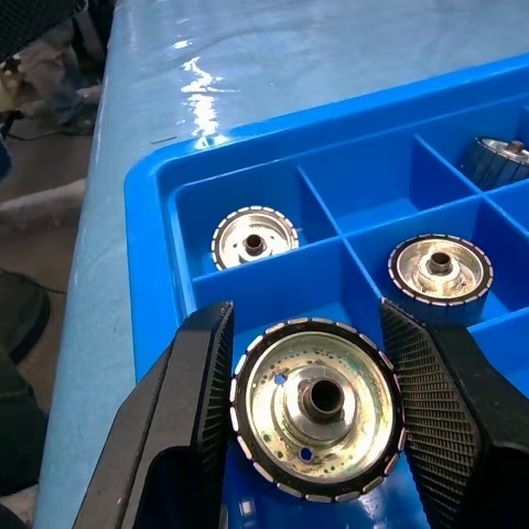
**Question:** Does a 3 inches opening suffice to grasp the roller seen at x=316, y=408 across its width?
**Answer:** Yes

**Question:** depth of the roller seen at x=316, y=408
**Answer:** Around 9 centimeters

